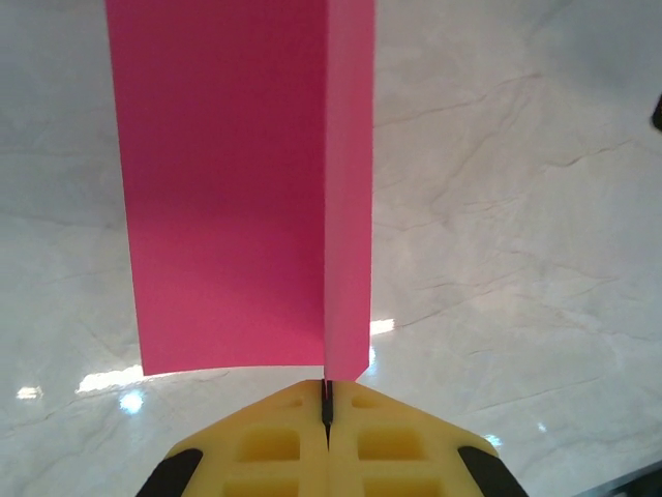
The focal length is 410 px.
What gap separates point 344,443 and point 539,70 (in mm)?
214

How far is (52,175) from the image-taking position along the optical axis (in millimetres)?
141

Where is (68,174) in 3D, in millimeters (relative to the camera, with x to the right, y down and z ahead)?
(-91, -27, 143)

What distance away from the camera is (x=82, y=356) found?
0.513ft

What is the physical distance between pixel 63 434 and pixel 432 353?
0.566ft

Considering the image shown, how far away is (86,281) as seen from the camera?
151 mm

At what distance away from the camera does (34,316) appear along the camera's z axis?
0.485 feet

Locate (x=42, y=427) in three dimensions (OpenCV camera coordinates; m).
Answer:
(-0.110, 0.069, 0.157)

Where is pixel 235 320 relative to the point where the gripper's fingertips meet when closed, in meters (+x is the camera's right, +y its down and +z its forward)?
(-0.032, -0.011, 0.049)

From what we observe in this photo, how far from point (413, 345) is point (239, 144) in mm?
138

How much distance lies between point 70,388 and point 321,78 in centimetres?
15.0

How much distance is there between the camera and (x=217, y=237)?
0.446 ft

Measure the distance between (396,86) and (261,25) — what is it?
0.073 m

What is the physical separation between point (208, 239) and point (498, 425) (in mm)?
214

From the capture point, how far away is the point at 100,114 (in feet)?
0.467

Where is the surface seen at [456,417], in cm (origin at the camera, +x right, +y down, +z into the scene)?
(7.6, 9.7, 23.3)

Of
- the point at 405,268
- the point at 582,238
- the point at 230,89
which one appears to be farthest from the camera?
the point at 582,238

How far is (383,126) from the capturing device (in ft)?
0.593

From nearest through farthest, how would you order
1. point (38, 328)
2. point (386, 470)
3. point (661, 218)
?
point (386, 470) < point (38, 328) < point (661, 218)

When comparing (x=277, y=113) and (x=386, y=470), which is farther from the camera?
(x=277, y=113)

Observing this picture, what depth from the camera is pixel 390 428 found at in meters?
0.070

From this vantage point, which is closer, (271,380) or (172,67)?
(172,67)

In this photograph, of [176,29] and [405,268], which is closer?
[176,29]

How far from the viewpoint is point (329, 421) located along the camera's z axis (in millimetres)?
70

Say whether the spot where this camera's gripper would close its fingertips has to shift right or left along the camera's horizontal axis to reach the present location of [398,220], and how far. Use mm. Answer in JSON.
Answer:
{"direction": "right", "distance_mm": 34}

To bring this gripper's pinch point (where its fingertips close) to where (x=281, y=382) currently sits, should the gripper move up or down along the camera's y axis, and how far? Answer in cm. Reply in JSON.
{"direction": "down", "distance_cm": 2.7}

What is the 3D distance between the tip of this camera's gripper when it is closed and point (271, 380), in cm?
10.1
